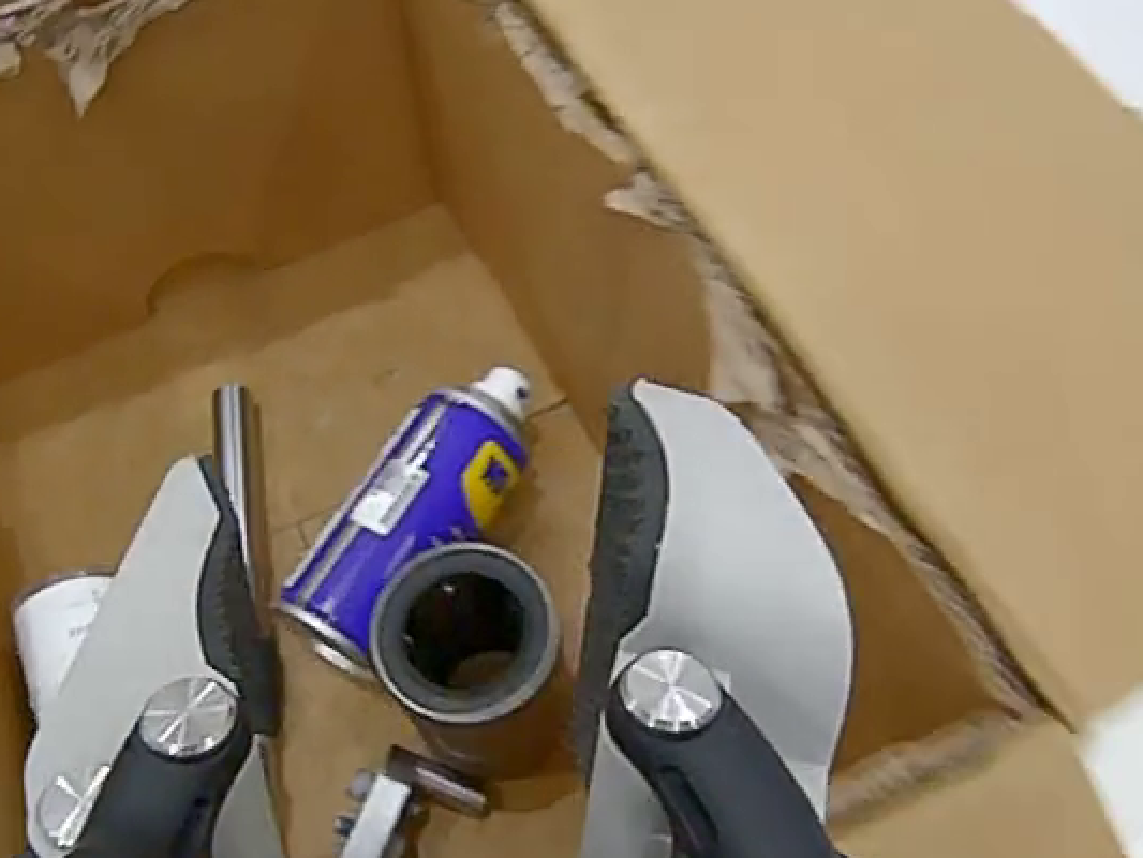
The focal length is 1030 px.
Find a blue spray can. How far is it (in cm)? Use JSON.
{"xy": [419, 492], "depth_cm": 33.1}
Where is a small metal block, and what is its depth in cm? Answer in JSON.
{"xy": [384, 822], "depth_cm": 30.2}
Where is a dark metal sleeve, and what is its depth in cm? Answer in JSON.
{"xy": [477, 640], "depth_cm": 30.8}
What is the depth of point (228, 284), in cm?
41.4
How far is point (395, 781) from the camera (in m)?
0.309
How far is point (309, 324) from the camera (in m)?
0.413
